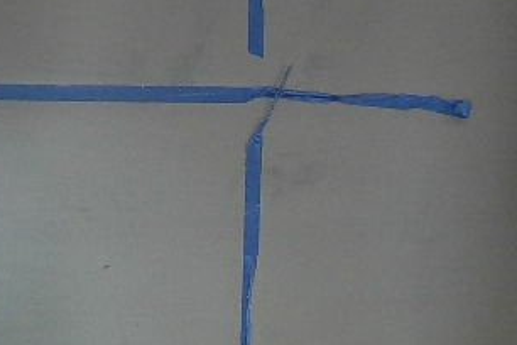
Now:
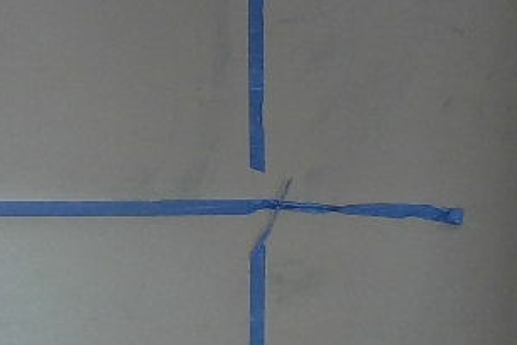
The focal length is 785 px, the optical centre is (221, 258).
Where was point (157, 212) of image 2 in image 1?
[149, 98]
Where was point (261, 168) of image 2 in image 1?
[259, 53]
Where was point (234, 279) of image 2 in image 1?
[228, 171]
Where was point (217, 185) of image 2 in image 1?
[212, 70]
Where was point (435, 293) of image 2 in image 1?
[437, 189]
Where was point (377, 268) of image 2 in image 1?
[378, 161]
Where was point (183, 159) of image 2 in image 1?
[177, 42]
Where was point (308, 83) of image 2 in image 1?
out of view
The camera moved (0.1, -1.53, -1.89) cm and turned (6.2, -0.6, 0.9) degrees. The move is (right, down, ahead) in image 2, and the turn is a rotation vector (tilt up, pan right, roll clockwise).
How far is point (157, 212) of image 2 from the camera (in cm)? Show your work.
Match in image 1: (149, 98)
Lens distortion: small
With the camera's turn undone = (149, 98) rotated by (-6.2, 0.6, -0.9) degrees = (157, 186)
Parallax in y = 186 - 212 = -26 px
Pixels from centre = 186 - 258 = -72 px
Depth = (focal length × move down - pixels from centre × move ahead) / parallax = (785 × (-1.53) - (-72) × (-1.89)) / (-26) = (-1201.05 - 136.08) / (-26) = -1337.13 / (-26) = 51.4 cm
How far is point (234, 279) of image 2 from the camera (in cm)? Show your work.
Match in image 1: (228, 171)
Lens distortion: small
With the camera's turn undone = (228, 171) rotated by (-6.2, 0.6, -0.9) degrees = (235, 256)
Parallax in y = 256 - 279 = -23 px
Pixels from centre = 256 - 258 = -2 px
Depth = (focal length × move down - pixels from centre × move ahead) / parallax = (785 × (-1.53) - (-2) × (-1.89)) / (-23) = (-1201.05 - 3.78) / (-23) = -1204.83 / (-23) = 52.4 cm
